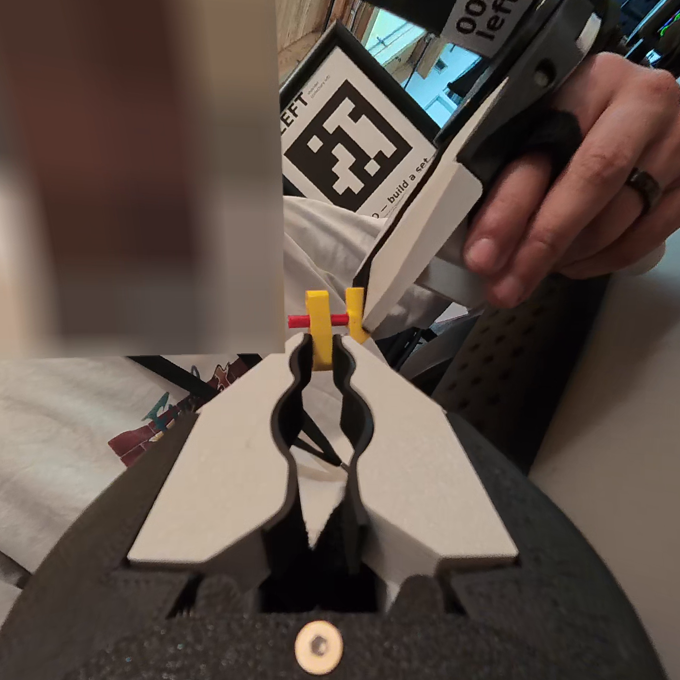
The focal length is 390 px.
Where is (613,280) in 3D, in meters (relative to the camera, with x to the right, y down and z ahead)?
(0.185, -0.038, 0.279)

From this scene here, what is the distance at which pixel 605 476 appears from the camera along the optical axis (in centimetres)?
16.0

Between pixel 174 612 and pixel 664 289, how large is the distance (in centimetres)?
27.4

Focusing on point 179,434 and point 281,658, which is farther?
point 179,434

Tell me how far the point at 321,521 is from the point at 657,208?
28.1cm

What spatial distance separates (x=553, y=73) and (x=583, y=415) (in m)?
0.148

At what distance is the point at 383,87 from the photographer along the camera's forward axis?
667mm

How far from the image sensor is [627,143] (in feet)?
0.479

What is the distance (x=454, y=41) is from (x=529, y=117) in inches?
3.73

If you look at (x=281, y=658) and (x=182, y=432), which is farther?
(x=182, y=432)

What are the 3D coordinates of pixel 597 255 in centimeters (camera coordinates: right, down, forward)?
(11.4, -3.6, 18.4)

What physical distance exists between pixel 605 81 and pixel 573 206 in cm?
5.8

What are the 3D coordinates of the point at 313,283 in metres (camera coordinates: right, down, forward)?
(-0.029, -0.054, 0.407)

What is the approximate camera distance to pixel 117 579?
5.6 cm

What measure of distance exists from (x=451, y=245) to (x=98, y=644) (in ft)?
0.499

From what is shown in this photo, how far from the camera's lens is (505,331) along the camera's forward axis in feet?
0.970

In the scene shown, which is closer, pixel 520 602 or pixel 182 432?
pixel 520 602

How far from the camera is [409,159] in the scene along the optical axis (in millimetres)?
678

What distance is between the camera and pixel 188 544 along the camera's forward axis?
62 mm

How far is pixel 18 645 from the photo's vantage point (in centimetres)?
4.7

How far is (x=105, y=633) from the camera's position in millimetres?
49
